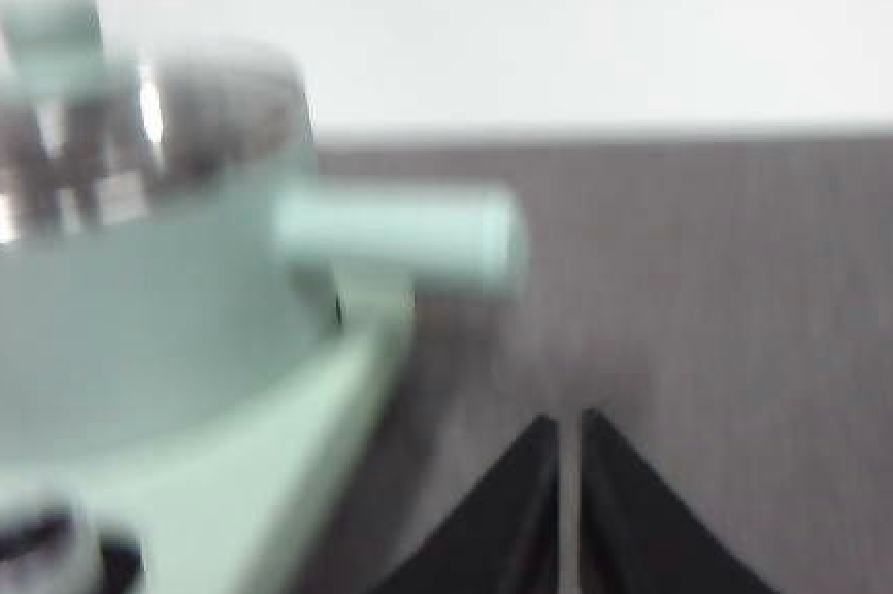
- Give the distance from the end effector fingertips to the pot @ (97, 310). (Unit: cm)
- 21.1cm
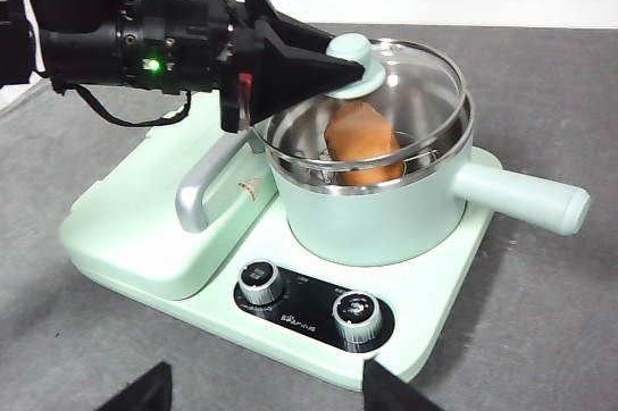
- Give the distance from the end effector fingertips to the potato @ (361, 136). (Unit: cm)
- 29.3cm
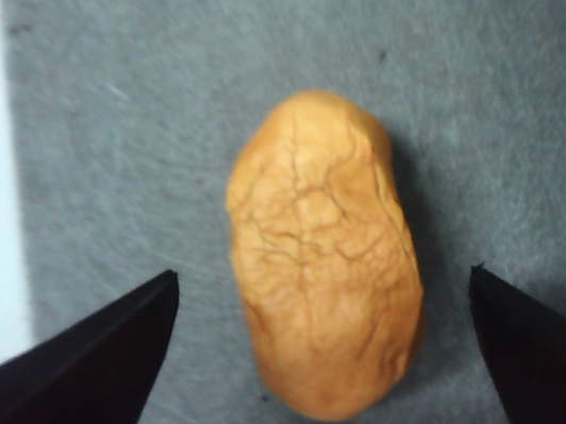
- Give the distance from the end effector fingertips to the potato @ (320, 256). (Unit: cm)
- 0.9cm
